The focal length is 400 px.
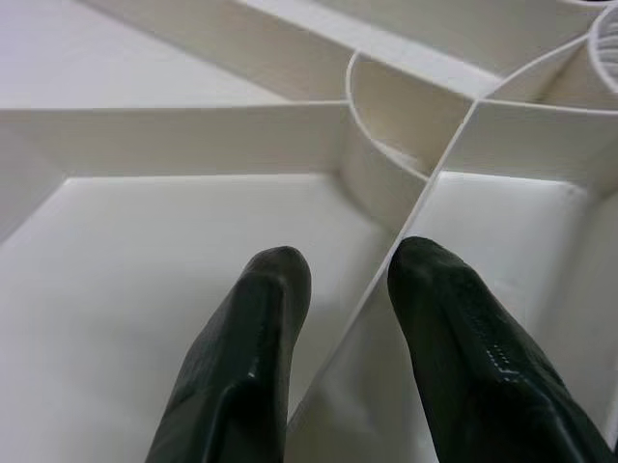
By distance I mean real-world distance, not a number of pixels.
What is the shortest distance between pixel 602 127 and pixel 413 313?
83 millimetres

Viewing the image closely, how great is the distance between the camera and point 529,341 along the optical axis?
0.06 meters

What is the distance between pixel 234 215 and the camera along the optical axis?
0.15m

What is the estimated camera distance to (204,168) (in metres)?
0.16

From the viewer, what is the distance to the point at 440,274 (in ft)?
0.24

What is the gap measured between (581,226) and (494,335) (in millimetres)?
90

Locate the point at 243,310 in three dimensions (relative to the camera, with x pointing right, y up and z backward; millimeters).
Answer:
(-12, -13, -67)

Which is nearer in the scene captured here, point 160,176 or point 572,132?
point 572,132

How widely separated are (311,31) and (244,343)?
0.13 metres

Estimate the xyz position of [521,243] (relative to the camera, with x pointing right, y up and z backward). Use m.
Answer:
(0.068, -0.004, -0.126)

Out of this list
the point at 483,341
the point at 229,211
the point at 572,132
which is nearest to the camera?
the point at 483,341

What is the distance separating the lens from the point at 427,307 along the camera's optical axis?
7.3 centimetres

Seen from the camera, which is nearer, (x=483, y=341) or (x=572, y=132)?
(x=483, y=341)

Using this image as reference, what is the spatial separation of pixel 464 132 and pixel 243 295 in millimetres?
91

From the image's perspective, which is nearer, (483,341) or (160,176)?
(483,341)

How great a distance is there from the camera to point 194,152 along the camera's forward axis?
0.493 ft

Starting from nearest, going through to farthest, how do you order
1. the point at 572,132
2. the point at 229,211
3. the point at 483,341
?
1. the point at 483,341
2. the point at 572,132
3. the point at 229,211

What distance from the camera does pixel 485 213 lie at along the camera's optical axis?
132mm

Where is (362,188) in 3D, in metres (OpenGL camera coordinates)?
(0.018, 0.015, -0.139)

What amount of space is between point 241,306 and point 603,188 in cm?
12.7

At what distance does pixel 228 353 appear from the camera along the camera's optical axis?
0.198ft

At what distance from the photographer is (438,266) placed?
2.99 inches

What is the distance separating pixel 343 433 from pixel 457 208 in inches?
3.12
